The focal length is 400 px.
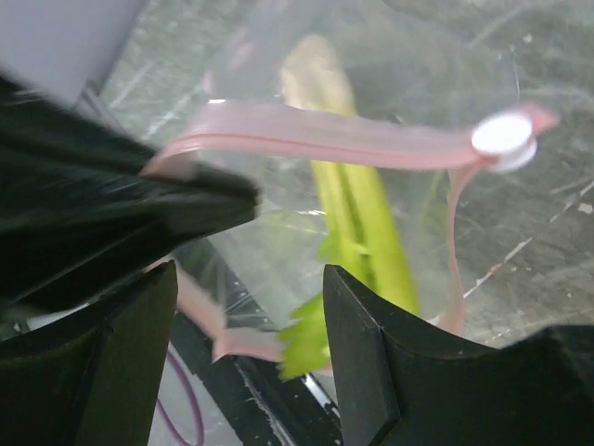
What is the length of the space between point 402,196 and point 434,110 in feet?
0.242

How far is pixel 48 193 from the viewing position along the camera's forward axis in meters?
0.088

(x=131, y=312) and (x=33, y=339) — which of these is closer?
(x=33, y=339)

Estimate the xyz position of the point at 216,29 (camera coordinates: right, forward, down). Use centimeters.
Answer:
(-9.1, 44.5, -21.8)

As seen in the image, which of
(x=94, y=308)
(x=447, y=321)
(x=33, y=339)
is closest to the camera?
(x=33, y=339)

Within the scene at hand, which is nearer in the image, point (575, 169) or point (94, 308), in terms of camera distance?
point (94, 308)

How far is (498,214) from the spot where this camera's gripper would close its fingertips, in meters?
0.235

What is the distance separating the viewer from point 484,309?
317 millimetres

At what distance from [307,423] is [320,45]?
35.9 cm

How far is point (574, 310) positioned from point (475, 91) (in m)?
0.173

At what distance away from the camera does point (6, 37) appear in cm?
45.1

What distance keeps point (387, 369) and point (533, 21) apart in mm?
325

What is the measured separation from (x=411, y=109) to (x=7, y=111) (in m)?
0.311

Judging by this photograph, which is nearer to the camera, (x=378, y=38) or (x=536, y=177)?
(x=536, y=177)

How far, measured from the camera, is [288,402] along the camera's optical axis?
396 mm

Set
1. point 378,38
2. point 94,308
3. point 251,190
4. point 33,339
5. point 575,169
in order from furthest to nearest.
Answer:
point 378,38, point 575,169, point 251,190, point 94,308, point 33,339

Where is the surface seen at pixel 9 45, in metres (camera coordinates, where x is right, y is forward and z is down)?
(-0.351, 0.460, -0.217)

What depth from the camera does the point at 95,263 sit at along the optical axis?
0.423 ft

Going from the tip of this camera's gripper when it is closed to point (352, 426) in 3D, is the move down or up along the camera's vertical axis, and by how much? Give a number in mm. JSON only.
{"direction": "down", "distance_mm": 33}

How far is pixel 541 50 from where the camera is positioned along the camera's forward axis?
300 mm

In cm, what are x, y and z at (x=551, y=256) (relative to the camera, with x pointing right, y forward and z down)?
(17.9, 29.6, 2.4)

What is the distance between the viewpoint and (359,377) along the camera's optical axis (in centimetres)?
9.4

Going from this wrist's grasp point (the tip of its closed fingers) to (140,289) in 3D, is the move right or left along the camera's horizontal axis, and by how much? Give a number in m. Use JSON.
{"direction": "left", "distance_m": 0.026}

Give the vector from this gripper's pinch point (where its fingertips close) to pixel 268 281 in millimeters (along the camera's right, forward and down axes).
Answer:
(-12, 263, 41)

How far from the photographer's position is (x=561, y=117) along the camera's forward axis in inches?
11.57

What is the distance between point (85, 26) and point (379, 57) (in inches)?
15.35

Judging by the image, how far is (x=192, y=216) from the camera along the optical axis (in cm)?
12.8
